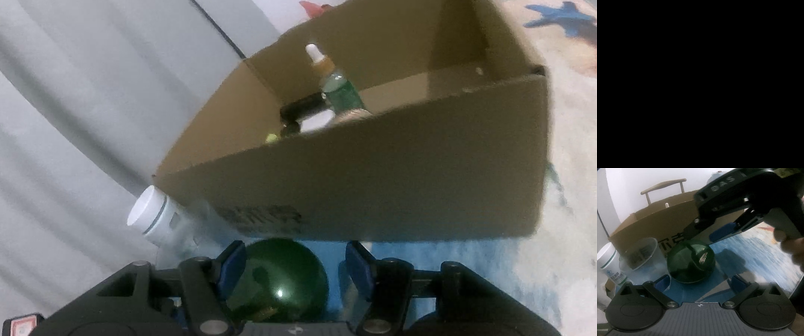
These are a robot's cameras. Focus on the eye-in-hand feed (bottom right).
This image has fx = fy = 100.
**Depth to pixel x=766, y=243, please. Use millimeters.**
213 millimeters

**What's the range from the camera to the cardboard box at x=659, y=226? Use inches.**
6 inches

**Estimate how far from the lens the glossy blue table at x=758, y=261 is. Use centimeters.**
18 centimeters

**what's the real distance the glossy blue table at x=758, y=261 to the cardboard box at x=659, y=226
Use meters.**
0.21 meters

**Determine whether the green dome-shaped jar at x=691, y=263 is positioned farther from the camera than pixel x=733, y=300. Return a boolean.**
true

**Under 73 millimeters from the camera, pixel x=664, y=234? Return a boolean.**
false

